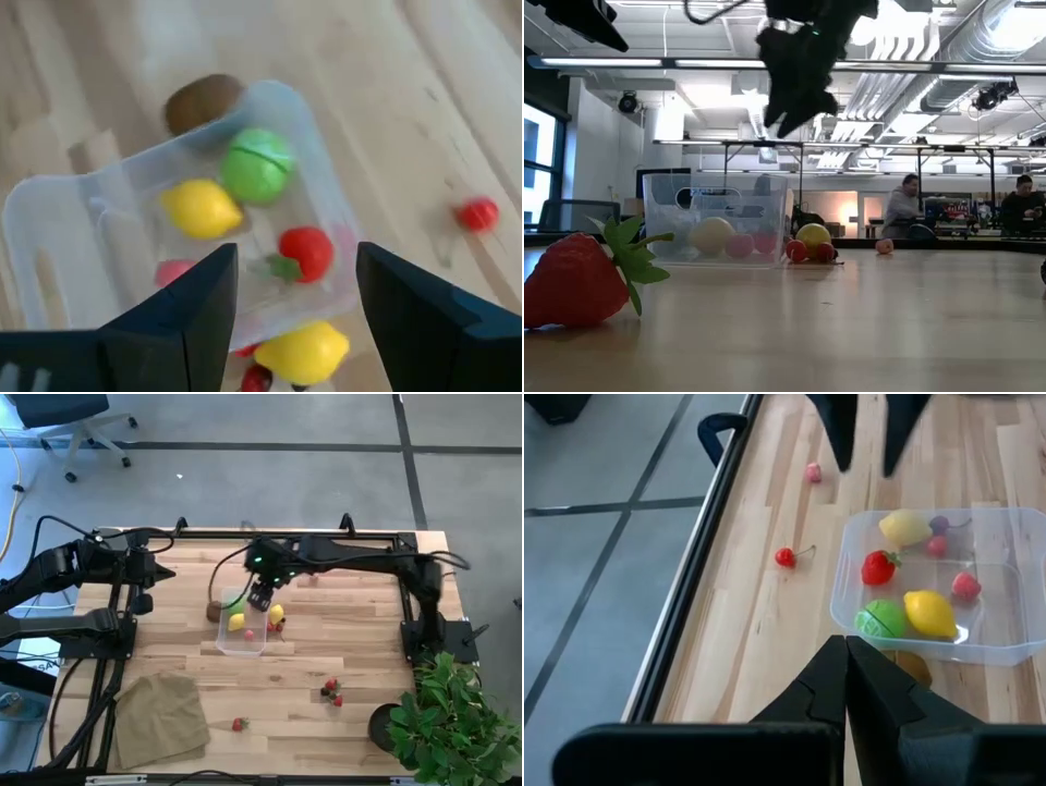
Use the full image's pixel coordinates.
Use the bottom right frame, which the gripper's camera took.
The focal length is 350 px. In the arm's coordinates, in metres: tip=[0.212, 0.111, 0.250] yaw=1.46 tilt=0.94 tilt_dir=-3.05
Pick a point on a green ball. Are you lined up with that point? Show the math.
Green ball: pixel (881, 618)
Spot straight below the gripper: (904, 761)
Error right in the image ≈ -0.007 m
Error up in the image ≈ 0.132 m
Image right, in the arm's axes = (cos(yaw), sin(yaw)) = (cos(1.46), sin(1.46)) = (0.111, 0.994)
Image up, in the arm's axes = (-sin(yaw), cos(yaw)) = (-0.994, 0.111)
Move = error right × image right + error up × image up = -0.007 × (0.111, 0.994) + 0.132 × (-0.994, 0.111) = (-0.132, 0.008) m
New position = tip + move = (0.212, 0.111) + (-0.132, 0.008) = (0.080, 0.119) m
Distance to move = √((-0.132)² + 0.008²) = 0.132 m
Lined up (within 0.02 m)? 0.132 ≥ 0.02, so no
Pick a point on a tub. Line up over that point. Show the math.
Tub: pixel (1045, 583)
Spot straight below the gripper: (904, 761)
Error right in the image ≈ 0.167 m
Error up in the image ≈ 0.165 m
Image right, in the arm's axes = (cos(yaw), sin(yaw)) = (cos(1.46), sin(1.46)) = (0.111, 0.994)
Image up, in the arm's axes = (-sin(yaw), cos(yaw)) = (-0.994, 0.111)
Move = error right × image right + error up × image up = 0.167 × (0.111, 0.994) + 0.165 × (-0.994, 0.111) = (-0.145, 0.184) m
New position = tip + move = (0.212, 0.111) + (-0.145, 0.184) = (0.067, 0.295) m
Distance to move = √((-0.145)² + 0.184²) = 0.234 m
Lined up already (within 0.02 m)? 0.234 ≥ 0.02, so no
